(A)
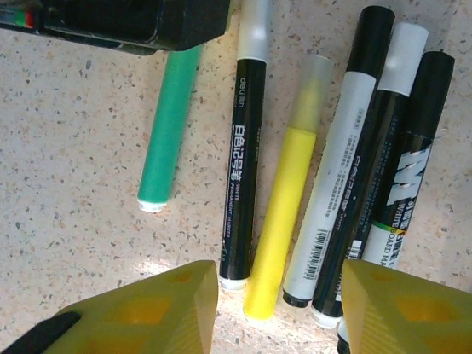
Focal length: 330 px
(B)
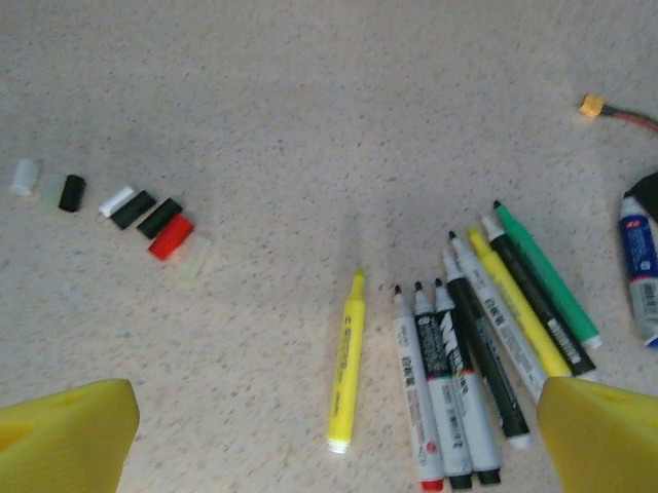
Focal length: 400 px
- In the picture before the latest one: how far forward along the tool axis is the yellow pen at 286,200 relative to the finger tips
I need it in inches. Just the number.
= 2.5
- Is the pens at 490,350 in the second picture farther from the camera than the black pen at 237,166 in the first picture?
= yes
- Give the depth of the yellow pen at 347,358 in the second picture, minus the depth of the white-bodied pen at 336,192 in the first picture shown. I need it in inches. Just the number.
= 4.6
